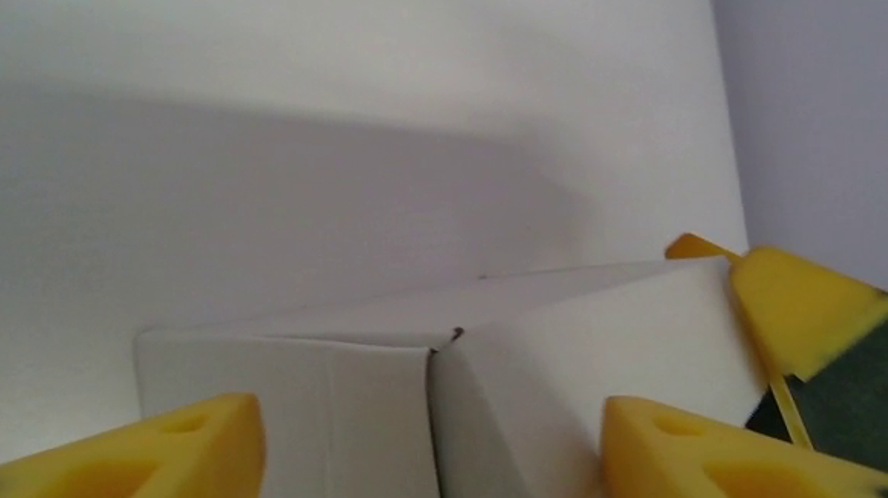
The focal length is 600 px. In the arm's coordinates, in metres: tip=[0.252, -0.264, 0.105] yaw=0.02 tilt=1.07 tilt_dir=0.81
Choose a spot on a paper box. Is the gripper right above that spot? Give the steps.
Paper box: at (431, 419)
Where the gripper would land: (441, 426)
Gap right in the image ≈ -0.009 m
Gap up in the image ≈ 0.002 m
Image right, in the arm's axes = (cos(yaw), sin(yaw)) = (cos(0.02), sin(0.02)) = (1.000, 0.020)
Image up, in the arm's axes = (-sin(yaw), cos(yaw)) = (-0.020, 1.000)
Move = gap right × image right + gap up × image up = -0.009 × (1.000, 0.020) + 0.002 × (-0.020, 1.000) = (-0.009, 0.002) m
Target = tip + move = (0.252, -0.264) + (-0.009, 0.002) = (0.243, -0.262) m
Length of the move = √((-0.009)² + 0.002²) = 0.009 m
Lined up (within 0.02 m)? 0.009 < 0.02, so yes
